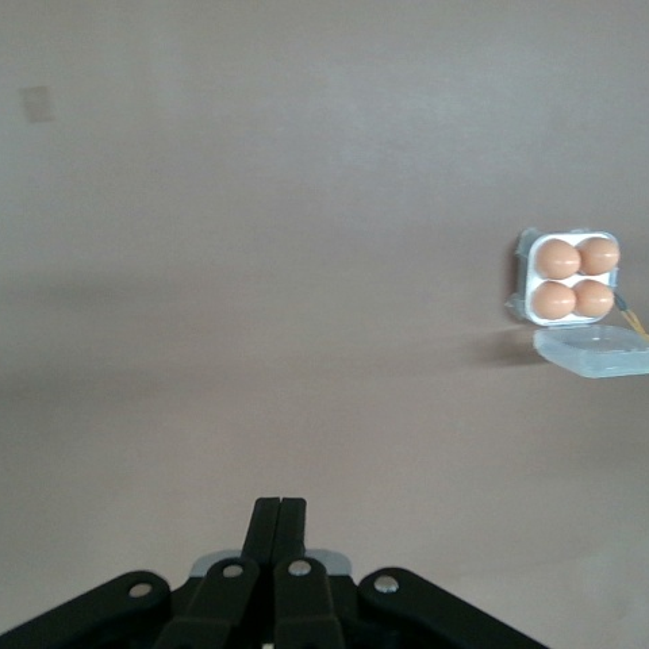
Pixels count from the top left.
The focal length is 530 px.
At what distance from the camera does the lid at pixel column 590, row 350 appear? 0.492 m
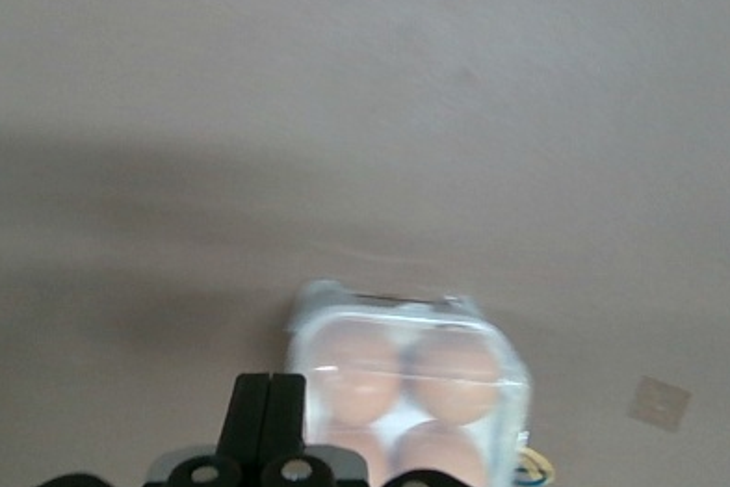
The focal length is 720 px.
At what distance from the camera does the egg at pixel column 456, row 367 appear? 0.312 m
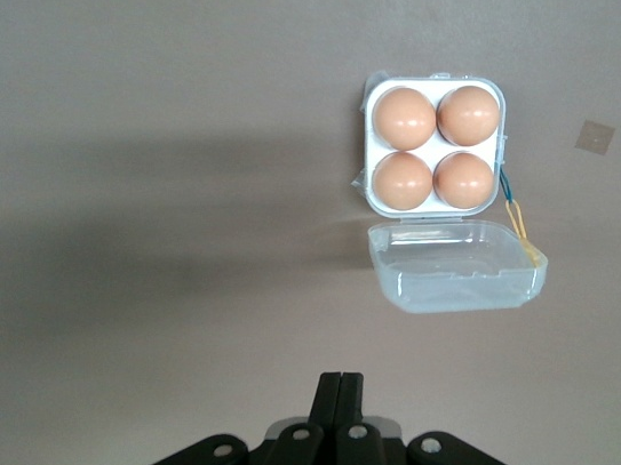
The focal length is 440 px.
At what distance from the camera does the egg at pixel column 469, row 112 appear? 0.298 m
